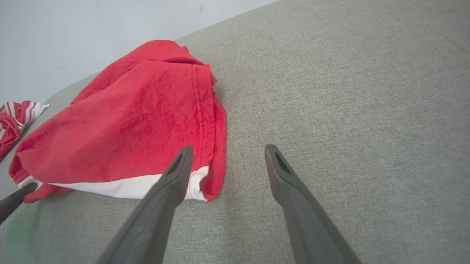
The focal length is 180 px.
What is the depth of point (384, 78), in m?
0.170
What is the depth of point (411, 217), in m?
0.118
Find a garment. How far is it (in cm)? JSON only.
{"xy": [145, 111], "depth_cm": 18.6}
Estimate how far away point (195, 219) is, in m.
0.165
